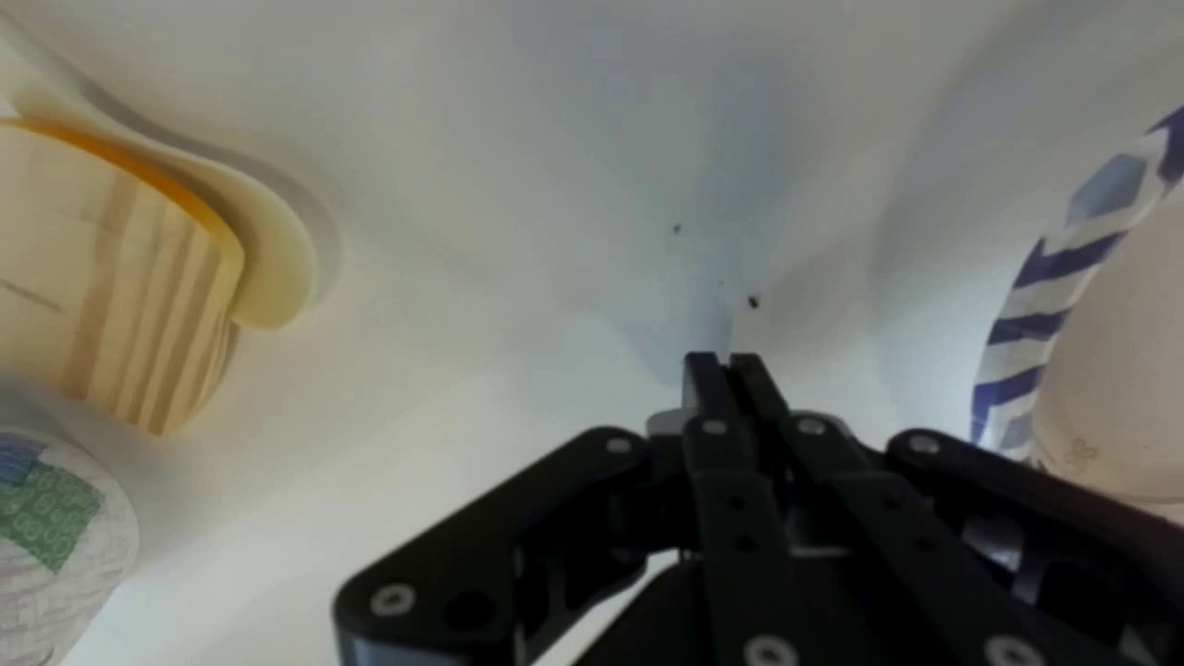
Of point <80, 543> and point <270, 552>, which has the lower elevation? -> It's point <270, 552>.
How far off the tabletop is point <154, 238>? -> It's 1.6 cm up.
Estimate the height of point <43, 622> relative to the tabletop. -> Its height is 4.1 cm.
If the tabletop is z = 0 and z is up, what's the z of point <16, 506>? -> It's 2.8 cm up.
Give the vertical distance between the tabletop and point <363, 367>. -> It's 0.0 cm up.
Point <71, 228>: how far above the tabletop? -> Its height is 1.5 cm.
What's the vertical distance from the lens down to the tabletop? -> The camera is at 16.5 cm.
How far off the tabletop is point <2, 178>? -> It's 1.6 cm up.
